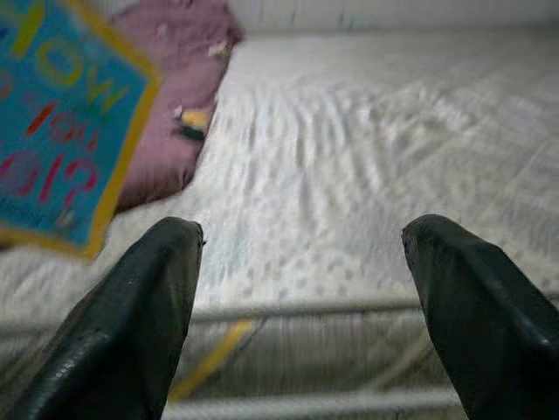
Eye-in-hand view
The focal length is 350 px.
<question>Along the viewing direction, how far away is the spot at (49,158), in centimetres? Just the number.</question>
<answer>25</answer>
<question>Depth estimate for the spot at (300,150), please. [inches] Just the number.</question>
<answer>19</answer>
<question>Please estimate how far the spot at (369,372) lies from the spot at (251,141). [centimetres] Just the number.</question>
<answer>36</answer>
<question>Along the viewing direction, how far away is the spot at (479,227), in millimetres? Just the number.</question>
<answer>337</answer>
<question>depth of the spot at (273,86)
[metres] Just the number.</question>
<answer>0.76</answer>
